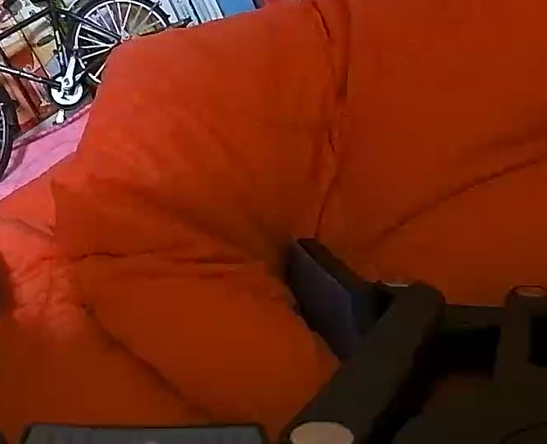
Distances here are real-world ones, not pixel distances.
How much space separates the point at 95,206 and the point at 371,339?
0.066m

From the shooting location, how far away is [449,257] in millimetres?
139

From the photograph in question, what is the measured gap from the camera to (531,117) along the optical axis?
0.144 m

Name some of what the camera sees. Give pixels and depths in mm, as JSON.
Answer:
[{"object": "model bicycle", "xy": [42, 75], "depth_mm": 351}]

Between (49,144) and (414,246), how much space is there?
251 millimetres

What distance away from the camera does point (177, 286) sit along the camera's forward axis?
0.120 meters

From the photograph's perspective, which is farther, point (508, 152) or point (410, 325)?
point (508, 152)

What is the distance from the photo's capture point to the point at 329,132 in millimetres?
154

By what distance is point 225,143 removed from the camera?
0.139 metres

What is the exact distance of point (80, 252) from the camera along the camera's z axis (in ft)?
0.405

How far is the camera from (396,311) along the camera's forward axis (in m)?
0.099

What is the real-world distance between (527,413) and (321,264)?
68 millimetres

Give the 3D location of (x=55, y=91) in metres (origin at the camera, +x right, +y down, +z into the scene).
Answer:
(-0.127, -0.075, 0.336)

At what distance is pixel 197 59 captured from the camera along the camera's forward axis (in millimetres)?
146

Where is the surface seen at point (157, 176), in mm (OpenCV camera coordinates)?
(-25, -10, 128)
